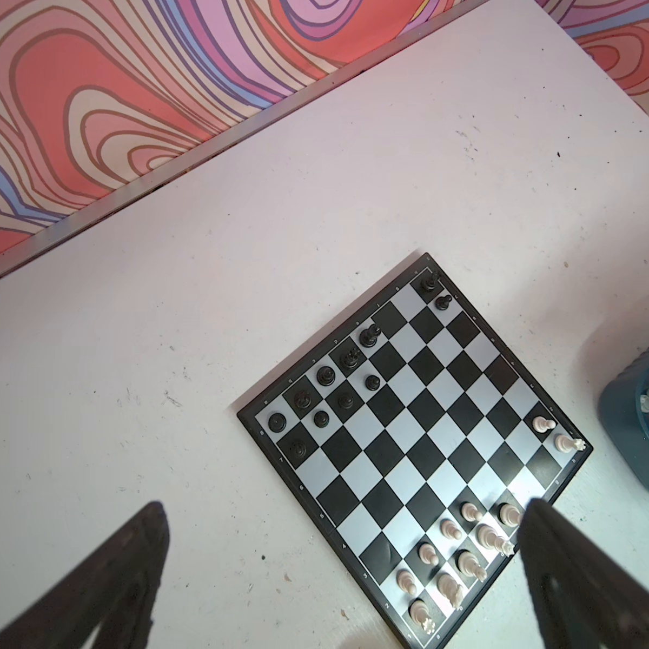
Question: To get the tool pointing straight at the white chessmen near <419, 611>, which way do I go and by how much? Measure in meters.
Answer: Right 0.075 metres; down 0.290 metres.

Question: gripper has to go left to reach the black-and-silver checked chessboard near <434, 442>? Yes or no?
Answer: No.

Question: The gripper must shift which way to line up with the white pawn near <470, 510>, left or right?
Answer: Right.

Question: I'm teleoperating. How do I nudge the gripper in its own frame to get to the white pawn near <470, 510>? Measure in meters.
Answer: Right 0.135 metres; down 0.242 metres; forward 0.186 metres.

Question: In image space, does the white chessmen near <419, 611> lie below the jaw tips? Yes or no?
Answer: Yes.

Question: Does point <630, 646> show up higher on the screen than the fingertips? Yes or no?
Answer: No.

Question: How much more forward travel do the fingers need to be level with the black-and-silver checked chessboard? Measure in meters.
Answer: 0.227 metres.

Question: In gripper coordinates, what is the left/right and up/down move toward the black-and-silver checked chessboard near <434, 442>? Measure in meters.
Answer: Right 0.102 metres; down 0.196 metres.

